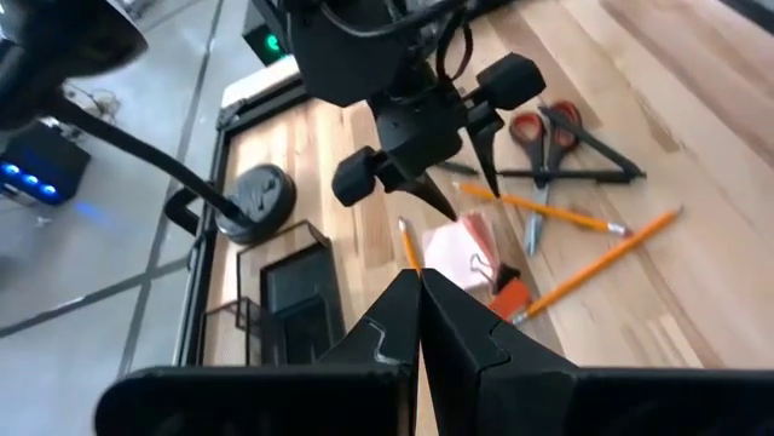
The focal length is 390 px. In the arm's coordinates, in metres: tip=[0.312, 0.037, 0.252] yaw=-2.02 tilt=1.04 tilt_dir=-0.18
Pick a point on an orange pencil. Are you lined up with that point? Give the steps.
Orange pencil: at (404, 231)
Spot straight below the gripper: (544, 428)
Offset right in the picture ≈ -0.110 m
Offset up in the picture ≈ 0.214 m
Picture right, in the arm's axes = (cos(yaw), sin(yaw)) = (cos(-2.02), sin(-2.02)) = (-0.434, -0.901)
Picture up, in the arm's axes = (-sin(yaw), cos(yaw)) = (0.901, -0.434)
Move = offset right × picture right + offset up × picture up = -0.110 × (-0.434, -0.901) + 0.214 × (0.901, -0.434) = (0.241, 0.006) m
New position = tip + move = (0.312, 0.037) + (0.241, 0.006) = (0.553, 0.043) m
Distance to move = √(0.241² + 0.006²) = 0.241 m
Lined up (within 0.02 m)? 0.241 ≥ 0.02, so no
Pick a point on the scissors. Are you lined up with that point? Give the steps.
Scissors: at (527, 126)
Spot straight below the gripper: (544, 428)
Offset right in the picture ≈ 0.054 m (measured parallel to the ground, though from here the point appears left of the landing spot)
Offset up in the picture ≈ 0.320 m
Picture right, in the arm's axes = (cos(yaw), sin(yaw)) = (cos(-2.02), sin(-2.02)) = (-0.434, -0.901)
Picture up, in the arm's axes = (-sin(yaw), cos(yaw)) = (0.901, -0.434)
Move = offset right × picture right + offset up × picture up = 0.054 × (-0.434, -0.901) + 0.320 × (0.901, -0.434) = (0.265, -0.188) m
New position = tip + move = (0.312, 0.037) + (0.265, -0.188) = (0.577, -0.151) m
Distance to move = √(0.265² + (-0.188)²) = 0.325 m
Lined up (within 0.02 m)? 0.325 ≥ 0.02, so no
